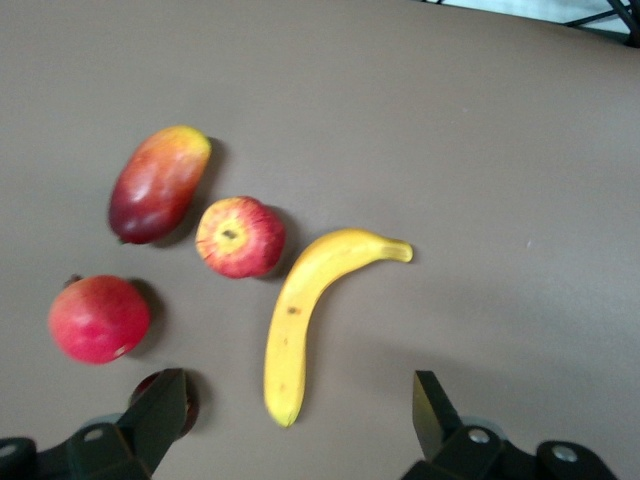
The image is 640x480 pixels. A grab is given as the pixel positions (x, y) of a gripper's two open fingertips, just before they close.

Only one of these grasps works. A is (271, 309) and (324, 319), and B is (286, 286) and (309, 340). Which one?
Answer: A

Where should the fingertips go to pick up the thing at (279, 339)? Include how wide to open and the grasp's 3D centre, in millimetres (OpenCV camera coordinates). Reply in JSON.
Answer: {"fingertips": [[274, 297], [321, 329]], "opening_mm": 52, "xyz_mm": [-23, 62, 350]}

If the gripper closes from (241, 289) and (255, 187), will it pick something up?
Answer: Yes

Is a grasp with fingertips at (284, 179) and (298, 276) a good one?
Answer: No

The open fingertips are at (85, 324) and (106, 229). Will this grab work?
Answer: No

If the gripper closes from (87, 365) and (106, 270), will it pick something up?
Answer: Yes

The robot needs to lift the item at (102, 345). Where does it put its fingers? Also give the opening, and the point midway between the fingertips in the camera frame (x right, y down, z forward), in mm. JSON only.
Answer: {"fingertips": [[94, 270], [111, 367]], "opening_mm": 90, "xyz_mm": [-202, 68, 352]}

